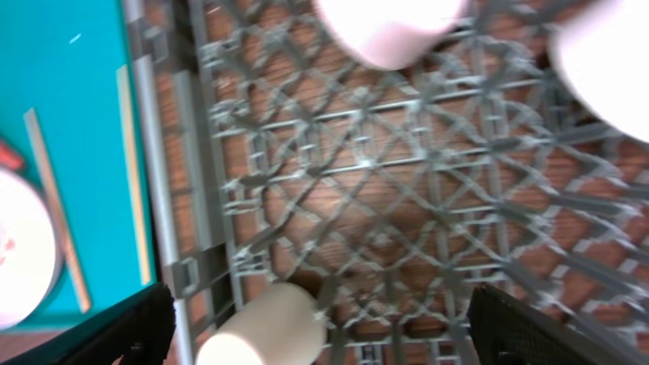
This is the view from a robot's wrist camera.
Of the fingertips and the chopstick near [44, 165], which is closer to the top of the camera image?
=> The chopstick near [44, 165] is nearer the top of the camera image than the fingertips.
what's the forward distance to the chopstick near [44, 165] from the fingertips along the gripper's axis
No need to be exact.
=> Something like 0.28 metres.
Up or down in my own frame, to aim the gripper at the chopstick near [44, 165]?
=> Go down.
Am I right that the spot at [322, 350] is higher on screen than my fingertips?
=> No.
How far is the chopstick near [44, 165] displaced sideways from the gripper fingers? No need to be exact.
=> Around 0.33 metres left.
